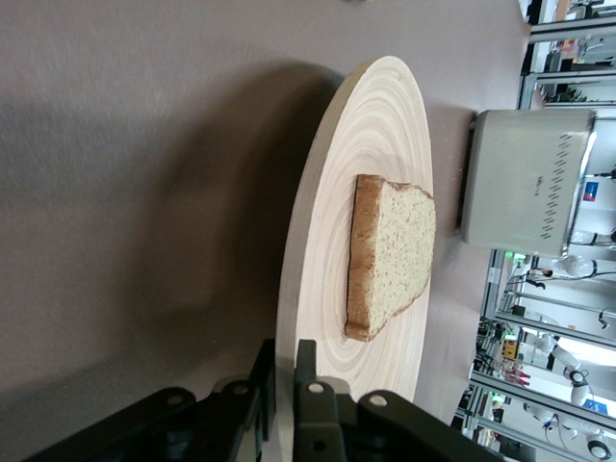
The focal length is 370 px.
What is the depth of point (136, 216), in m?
0.141
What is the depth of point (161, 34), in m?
0.138
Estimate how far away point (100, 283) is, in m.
0.133
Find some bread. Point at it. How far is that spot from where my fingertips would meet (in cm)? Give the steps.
Where the fingertips would meet: pixel (287, 376), depth: about 16.4 cm
Bread: pixel (395, 217), depth: about 25.3 cm
Ahead = object depth - fingertip depth = 25.3 - 16.4 = 8.9 cm
Right of the fingertips: about 6.7 cm
Down from the fingertips: about -7.4 cm
Distance = sqrt(ahead^2 + right^2 + down^2) = sqrt(8.9^2 + 6.7^2 + (-7.4)^2) = 13.4 cm
